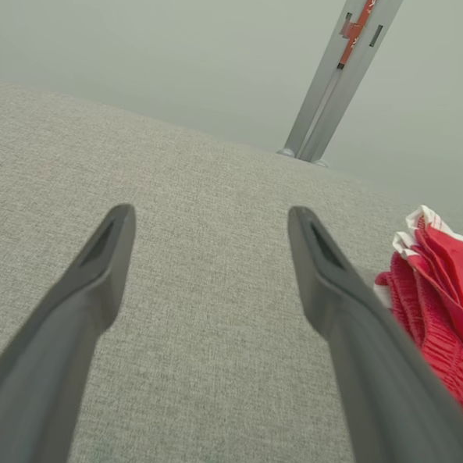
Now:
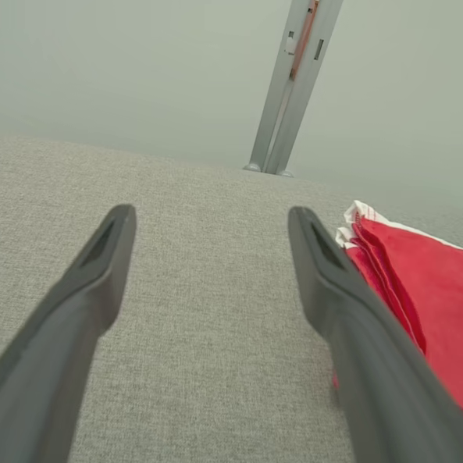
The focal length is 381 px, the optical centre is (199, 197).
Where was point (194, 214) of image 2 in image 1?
[232, 197]
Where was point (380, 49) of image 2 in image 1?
[443, 43]
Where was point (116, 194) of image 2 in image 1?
[153, 165]
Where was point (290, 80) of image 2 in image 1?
[340, 65]
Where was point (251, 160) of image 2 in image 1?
[286, 144]
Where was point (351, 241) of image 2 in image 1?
[412, 248]
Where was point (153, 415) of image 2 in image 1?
[180, 411]
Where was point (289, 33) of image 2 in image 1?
[346, 15]
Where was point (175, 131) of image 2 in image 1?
[212, 106]
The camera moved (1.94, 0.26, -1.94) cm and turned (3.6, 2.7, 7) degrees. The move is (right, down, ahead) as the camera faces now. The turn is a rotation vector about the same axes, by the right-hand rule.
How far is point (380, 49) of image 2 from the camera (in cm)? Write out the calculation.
In image 1: (443, 43)
Lens distortion: too large to triangulate
Estimated depth ~ 67.0 cm
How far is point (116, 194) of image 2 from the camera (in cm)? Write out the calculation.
In image 1: (153, 165)
Lens distortion: small
With the camera's turn undone = (153, 165) rotated by (-3.6, -2.7, -7) degrees = (133, 196)
Parallax in x = 133 - 116 = 17 px
Pixels from centre = 133 - 199 = -66 px
Depth = (focal length * move right - pixels from centre * move ahead) / parallax = (381 * 1.94 - (-66) * (-1.94)) / 17 = (739.14 - 128.04) / 17 = 611.1 / 17 = 35.9 cm
